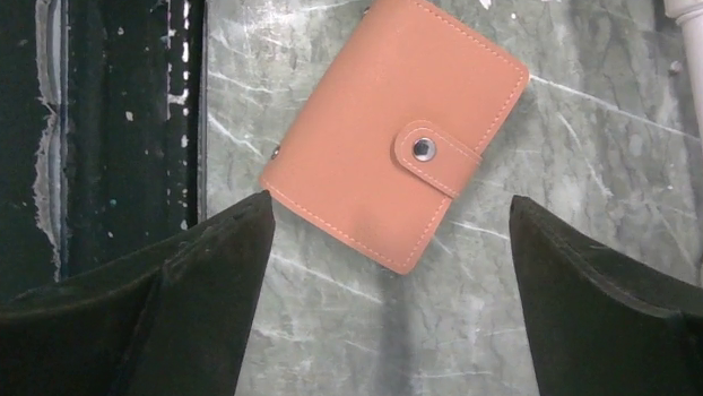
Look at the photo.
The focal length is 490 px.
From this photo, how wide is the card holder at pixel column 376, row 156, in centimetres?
7.6
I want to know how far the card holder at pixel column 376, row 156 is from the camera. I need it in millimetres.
206
